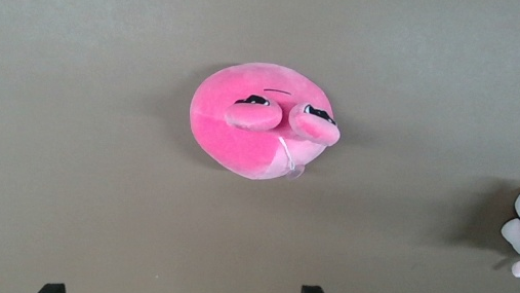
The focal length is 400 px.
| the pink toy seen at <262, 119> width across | 15.7 centimetres. |
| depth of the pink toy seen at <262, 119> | 41.1 centimetres. |
